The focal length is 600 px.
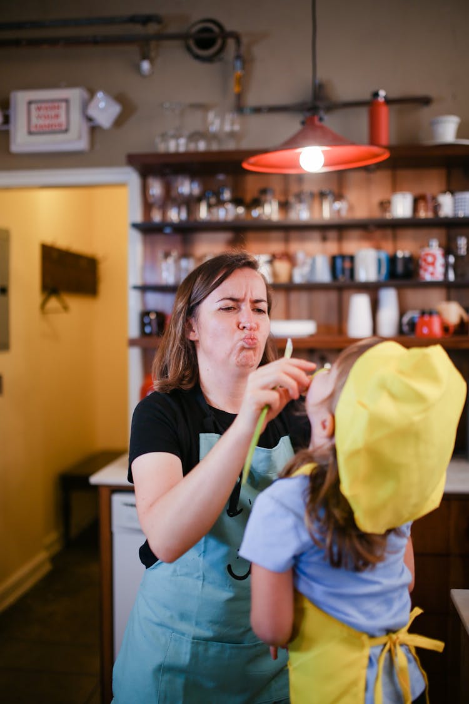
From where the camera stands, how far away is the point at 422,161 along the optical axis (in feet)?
9.71

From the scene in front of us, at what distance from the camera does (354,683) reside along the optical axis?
3.00 feet

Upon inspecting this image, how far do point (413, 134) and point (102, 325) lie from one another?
294 cm

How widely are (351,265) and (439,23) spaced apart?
1.31 metres

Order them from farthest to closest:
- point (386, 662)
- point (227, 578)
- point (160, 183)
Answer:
point (160, 183) → point (227, 578) → point (386, 662)

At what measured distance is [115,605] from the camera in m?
2.50

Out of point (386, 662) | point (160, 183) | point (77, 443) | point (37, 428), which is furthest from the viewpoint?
point (77, 443)

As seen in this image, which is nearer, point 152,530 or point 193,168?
point 152,530

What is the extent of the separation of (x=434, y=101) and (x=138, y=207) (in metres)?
1.63

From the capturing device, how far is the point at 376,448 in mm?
800

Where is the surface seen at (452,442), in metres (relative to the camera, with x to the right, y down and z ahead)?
(0.31, 0.13, 0.86)

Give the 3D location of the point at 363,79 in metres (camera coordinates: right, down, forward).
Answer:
(0.67, -1.40, 3.07)

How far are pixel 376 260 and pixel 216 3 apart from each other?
5.20 ft

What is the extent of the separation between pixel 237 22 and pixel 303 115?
0.60 meters

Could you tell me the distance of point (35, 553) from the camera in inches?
150

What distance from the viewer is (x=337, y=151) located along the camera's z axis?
1.90 metres

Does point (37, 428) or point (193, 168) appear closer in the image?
point (193, 168)

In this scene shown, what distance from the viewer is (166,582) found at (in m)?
1.25

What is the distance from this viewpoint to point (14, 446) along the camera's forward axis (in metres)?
3.61

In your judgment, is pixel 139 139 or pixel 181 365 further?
pixel 139 139

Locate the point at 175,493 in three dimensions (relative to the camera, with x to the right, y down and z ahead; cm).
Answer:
(-10, 24, 103)

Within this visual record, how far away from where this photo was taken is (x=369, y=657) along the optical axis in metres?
0.93

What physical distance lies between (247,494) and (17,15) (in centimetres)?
312
